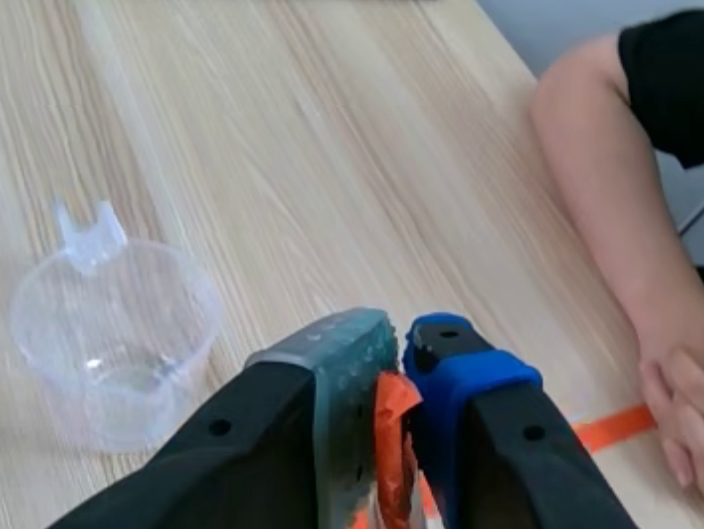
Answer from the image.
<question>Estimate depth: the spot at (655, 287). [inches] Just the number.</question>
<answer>21.7</answer>
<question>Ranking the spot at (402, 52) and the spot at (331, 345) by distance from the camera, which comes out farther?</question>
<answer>spot at (402, 52)</answer>
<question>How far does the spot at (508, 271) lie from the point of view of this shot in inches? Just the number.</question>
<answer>23.2</answer>
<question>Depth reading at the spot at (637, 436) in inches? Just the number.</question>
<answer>20.1</answer>
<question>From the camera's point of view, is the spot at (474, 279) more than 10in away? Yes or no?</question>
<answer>yes</answer>
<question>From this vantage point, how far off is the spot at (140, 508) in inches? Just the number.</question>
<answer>3.0</answer>
